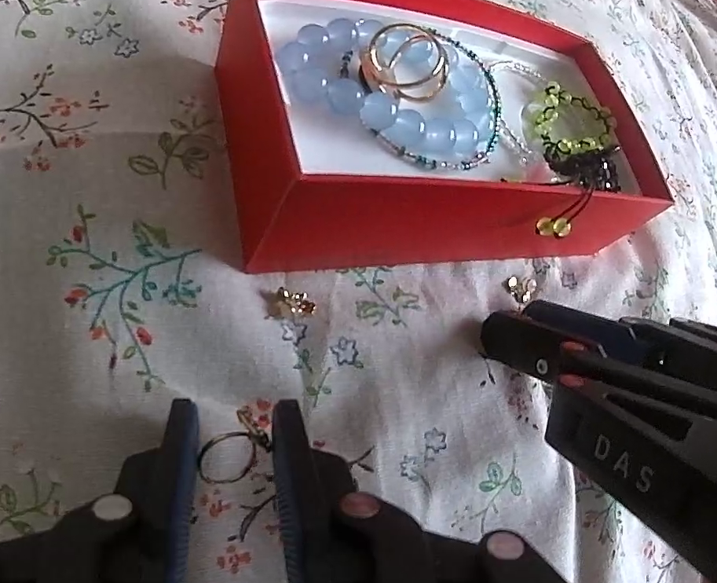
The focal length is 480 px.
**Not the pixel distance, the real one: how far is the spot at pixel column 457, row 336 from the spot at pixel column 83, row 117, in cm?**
15.6 cm

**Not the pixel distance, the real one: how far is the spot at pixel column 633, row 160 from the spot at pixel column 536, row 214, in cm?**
8.9 cm

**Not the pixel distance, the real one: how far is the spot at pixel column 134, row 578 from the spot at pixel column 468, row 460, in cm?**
13.1 cm

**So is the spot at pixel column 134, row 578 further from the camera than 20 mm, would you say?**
Yes

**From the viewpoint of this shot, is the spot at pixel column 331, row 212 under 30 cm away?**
Yes

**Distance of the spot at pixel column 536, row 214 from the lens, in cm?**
15.7 cm

